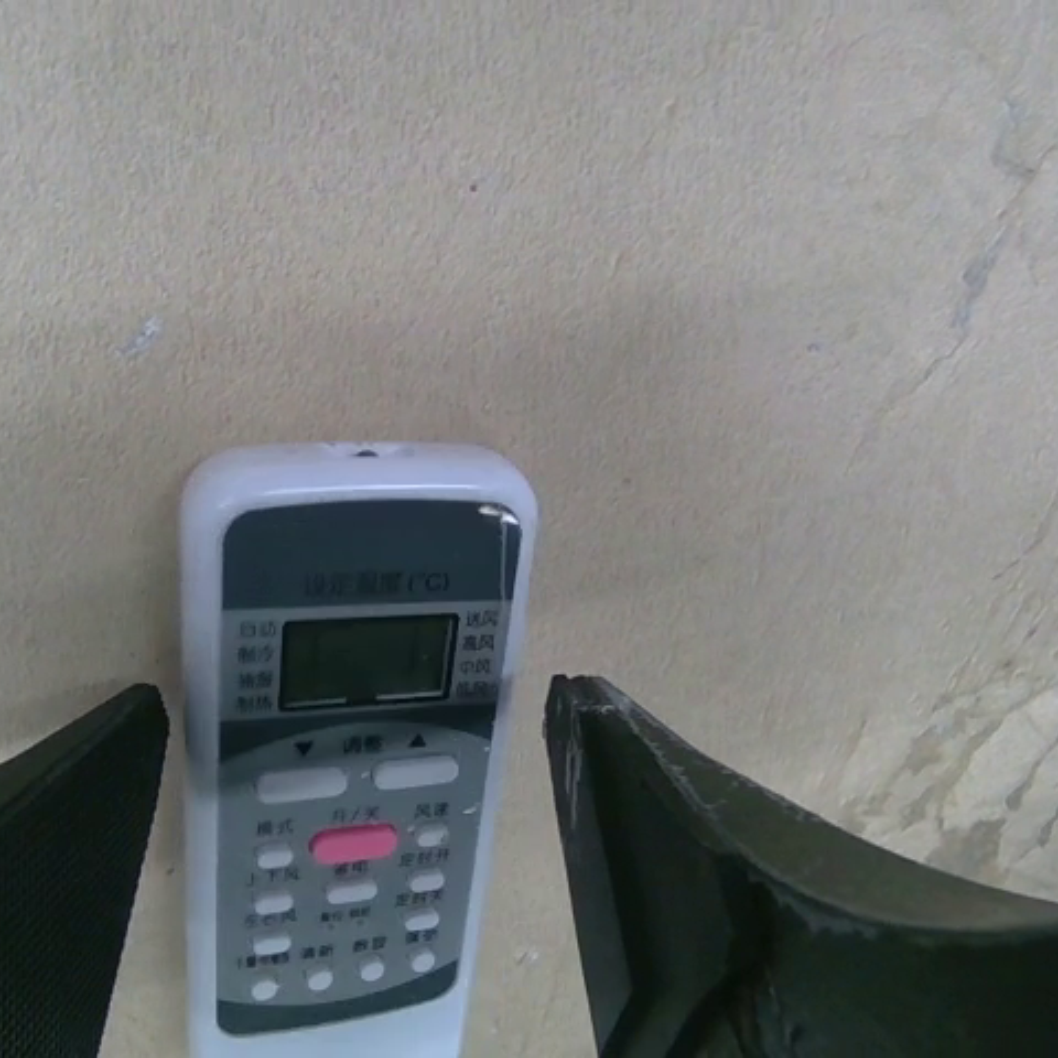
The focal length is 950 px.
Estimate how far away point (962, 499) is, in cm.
19.7
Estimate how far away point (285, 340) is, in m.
0.143
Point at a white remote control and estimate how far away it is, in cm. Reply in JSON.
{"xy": [355, 545], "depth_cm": 13.9}
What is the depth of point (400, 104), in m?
0.136
